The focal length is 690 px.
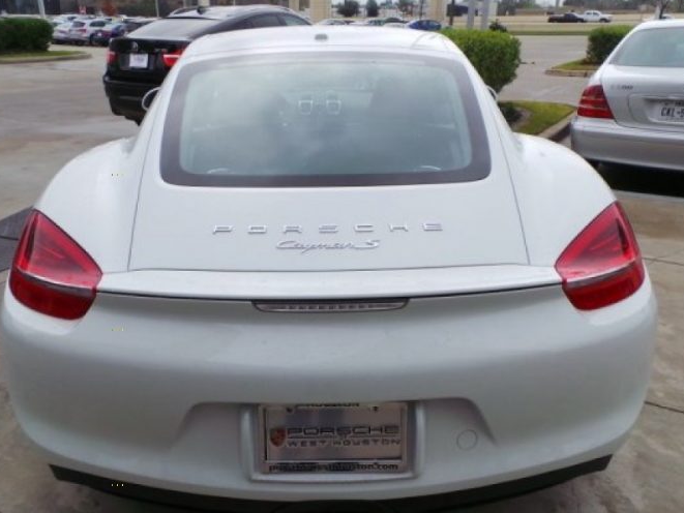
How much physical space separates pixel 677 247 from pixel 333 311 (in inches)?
155

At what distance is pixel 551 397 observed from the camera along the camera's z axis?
1739 mm

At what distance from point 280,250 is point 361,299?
259mm

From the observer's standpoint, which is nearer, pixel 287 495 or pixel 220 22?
pixel 287 495

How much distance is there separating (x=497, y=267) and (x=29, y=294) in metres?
1.26

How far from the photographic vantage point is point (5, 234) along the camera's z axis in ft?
16.4

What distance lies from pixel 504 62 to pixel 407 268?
8879 millimetres

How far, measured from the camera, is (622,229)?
2.05 metres

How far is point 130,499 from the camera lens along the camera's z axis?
184cm

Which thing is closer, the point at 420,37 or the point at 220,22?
the point at 420,37

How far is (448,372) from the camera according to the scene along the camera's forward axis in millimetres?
1645

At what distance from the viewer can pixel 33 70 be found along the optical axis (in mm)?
20003

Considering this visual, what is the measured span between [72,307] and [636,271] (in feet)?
5.16

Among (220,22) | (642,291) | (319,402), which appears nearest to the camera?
(319,402)

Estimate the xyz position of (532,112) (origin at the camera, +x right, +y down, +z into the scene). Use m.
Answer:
(2.76, -2.09, 10.11)

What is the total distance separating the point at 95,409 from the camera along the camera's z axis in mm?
1720

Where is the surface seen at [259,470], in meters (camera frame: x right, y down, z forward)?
(-0.21, 0.54, 1.70)

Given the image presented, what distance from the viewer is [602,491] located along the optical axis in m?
2.41

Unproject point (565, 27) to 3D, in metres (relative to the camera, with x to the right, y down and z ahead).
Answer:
(18.65, -19.12, 58.56)

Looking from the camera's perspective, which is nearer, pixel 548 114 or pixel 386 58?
pixel 386 58

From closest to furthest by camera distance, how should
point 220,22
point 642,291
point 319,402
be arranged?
point 319,402
point 642,291
point 220,22

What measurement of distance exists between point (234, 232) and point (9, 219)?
4.24 m

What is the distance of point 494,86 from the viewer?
1021cm
